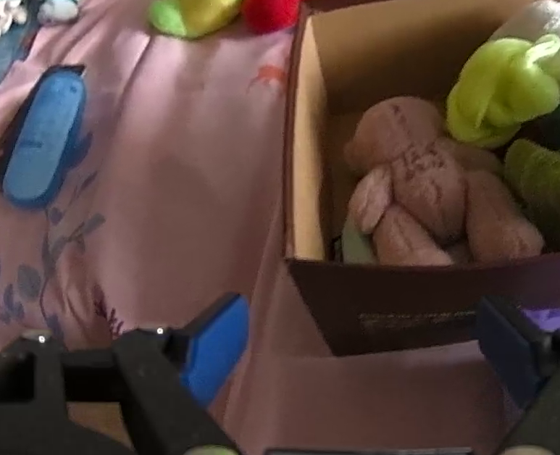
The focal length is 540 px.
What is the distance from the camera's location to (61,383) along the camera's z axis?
0.278 feet

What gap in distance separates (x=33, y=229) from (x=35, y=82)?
211 millimetres

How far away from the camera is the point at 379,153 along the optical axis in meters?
0.325

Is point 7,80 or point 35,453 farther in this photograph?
point 7,80

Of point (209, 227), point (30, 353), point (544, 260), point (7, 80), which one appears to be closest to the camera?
point (30, 353)

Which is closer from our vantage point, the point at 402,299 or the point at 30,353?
the point at 30,353

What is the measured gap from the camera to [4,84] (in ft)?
1.919

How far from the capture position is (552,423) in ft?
0.217

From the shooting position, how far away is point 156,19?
0.552 m

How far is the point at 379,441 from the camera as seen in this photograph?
272 millimetres

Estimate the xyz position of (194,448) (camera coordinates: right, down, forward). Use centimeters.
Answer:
(-1.2, 3.0, 6.8)

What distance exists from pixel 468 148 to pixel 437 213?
0.169ft

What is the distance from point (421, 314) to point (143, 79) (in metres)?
0.391

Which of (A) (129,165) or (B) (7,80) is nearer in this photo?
(A) (129,165)

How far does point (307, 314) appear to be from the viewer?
1.084ft

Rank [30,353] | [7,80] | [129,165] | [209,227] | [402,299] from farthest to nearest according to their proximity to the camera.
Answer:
[7,80] > [129,165] > [209,227] > [402,299] > [30,353]

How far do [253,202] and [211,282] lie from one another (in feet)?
0.234

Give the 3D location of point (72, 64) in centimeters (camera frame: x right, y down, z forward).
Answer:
(-24.6, -17.9, 57.2)

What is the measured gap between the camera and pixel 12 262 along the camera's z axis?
17.86 inches

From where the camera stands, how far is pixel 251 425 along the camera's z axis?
0.298 metres

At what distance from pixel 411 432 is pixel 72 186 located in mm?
369

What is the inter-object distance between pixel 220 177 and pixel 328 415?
215 mm

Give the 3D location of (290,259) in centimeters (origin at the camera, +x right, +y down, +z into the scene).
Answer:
(0.4, 1.3, 22.0)
